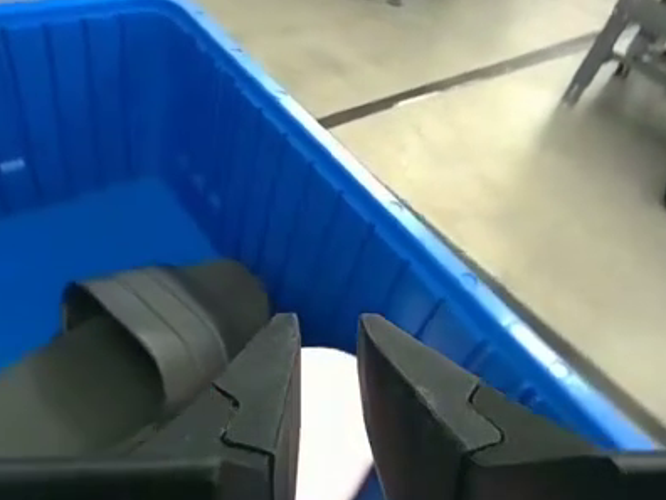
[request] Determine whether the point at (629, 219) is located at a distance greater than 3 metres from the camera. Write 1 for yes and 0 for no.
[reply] 0
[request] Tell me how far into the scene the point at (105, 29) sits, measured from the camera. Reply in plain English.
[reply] Somewhere near 0.443 metres.
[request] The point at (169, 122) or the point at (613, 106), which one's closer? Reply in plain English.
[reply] That's the point at (169, 122).
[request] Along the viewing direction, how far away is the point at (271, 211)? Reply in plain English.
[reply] Roughly 0.417 metres.
